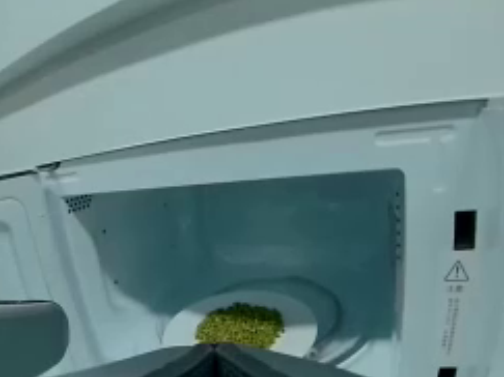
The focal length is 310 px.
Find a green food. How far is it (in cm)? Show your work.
Pixel: (243, 324)
Edges: (203, 320), (284, 329)
Span in the image = sqrt((284 - 203)^2 + (329 - 320)^2) = 81 px
Real span: about 8.9 cm
Depth = focal length * real span / span in the image = 310 * 8.9 / 81 = 34.1 cm
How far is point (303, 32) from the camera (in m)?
0.788
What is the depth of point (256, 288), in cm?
41.1
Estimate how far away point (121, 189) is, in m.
0.240
